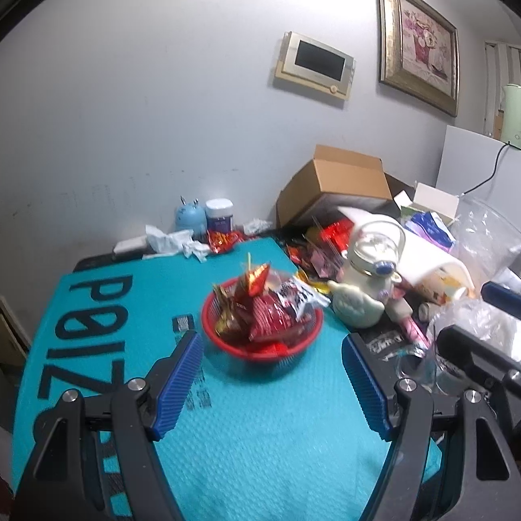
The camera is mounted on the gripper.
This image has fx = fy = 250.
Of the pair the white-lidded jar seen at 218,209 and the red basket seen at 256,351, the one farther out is the white-lidded jar.
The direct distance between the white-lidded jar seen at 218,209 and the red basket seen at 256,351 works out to 415 mm.
